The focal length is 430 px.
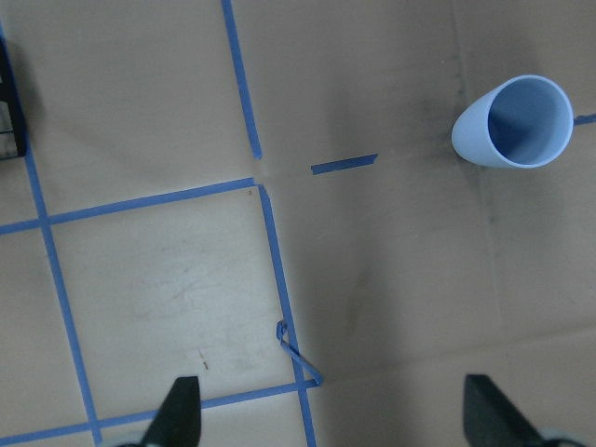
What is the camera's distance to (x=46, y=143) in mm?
459

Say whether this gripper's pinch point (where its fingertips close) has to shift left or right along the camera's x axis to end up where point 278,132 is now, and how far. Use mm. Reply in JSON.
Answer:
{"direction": "left", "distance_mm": 37}

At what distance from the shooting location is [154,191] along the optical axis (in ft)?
1.533

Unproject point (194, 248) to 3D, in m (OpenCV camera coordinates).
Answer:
(-0.119, 0.028, 0.475)

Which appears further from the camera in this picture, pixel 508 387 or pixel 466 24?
pixel 508 387

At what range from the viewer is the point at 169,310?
48.1 cm

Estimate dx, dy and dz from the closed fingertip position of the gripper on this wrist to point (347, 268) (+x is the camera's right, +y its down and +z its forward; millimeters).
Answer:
(39, -7, 322)

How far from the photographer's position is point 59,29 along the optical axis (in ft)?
1.468

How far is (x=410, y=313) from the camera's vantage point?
19.29 inches

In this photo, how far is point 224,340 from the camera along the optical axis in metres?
0.486

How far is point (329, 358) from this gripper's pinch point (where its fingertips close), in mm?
346

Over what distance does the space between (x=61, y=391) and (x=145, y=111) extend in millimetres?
329

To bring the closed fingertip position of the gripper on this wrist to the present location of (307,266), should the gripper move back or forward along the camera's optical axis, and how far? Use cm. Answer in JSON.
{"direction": "forward", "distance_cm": 32.1}

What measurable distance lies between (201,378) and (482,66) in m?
0.466

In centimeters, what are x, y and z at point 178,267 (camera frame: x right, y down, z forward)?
(-13.7, 5.0, 47.6)

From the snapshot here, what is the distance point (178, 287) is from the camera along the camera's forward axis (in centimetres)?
47.9

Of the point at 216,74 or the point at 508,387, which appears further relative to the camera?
the point at 508,387

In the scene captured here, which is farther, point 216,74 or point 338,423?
point 338,423

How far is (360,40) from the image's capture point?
0.459m

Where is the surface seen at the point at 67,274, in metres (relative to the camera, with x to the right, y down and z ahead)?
(-0.258, 0.056, 0.473)

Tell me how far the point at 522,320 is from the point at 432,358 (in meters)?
0.113

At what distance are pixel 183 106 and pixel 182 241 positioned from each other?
0.146 metres

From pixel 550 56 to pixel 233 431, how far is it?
550 millimetres

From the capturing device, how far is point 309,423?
1.639ft

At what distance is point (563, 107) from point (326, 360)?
1.141 ft
